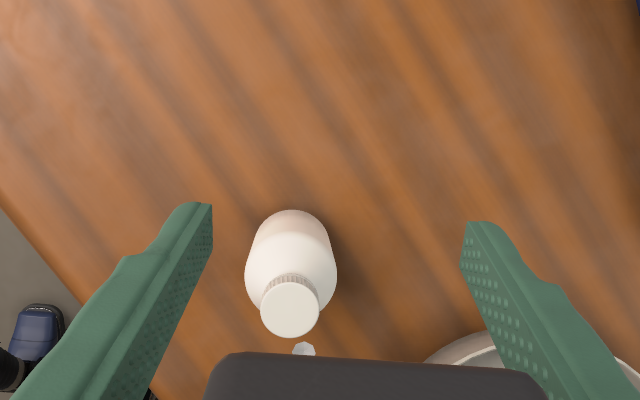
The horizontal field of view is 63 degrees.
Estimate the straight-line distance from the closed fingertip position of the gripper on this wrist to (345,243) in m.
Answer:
0.249

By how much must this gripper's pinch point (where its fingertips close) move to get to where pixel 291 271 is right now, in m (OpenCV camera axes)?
(-0.022, 0.030, 0.132)

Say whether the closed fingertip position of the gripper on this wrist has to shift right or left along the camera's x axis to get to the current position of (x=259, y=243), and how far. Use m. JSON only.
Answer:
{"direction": "left", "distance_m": 0.044}

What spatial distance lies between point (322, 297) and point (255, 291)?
0.041m

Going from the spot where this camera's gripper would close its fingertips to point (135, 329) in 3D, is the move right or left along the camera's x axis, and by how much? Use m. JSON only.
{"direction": "left", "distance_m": 0.042}

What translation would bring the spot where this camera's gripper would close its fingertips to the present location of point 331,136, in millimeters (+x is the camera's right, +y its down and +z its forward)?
(3, -61, 233)

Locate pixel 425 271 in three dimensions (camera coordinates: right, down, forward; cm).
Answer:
(8.6, 5.8, 42.3)

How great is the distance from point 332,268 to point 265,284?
0.151 feet

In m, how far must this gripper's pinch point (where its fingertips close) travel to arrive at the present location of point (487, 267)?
0.049

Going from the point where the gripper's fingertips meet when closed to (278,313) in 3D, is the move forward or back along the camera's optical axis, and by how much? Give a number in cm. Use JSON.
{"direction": "forward", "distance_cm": 10.8}

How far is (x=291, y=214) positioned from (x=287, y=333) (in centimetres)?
12.3

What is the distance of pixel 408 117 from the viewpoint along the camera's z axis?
402 mm

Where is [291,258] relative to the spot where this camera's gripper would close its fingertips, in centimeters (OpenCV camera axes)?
(-2.3, 2.3, 14.1)

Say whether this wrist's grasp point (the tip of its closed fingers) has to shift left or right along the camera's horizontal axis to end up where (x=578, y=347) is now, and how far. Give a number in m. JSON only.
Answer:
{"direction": "right", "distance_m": 0.047}

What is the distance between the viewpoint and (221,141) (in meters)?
0.398

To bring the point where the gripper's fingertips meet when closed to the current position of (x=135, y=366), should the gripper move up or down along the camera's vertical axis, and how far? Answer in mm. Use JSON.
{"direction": "down", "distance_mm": 21}

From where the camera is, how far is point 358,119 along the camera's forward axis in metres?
0.400

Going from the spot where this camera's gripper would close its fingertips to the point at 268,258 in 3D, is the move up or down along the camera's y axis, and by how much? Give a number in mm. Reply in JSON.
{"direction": "down", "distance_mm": 24}

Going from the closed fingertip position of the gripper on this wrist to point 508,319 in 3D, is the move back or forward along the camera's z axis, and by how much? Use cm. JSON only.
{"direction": "back", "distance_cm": 4.5}

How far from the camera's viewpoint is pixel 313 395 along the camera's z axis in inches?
1.74
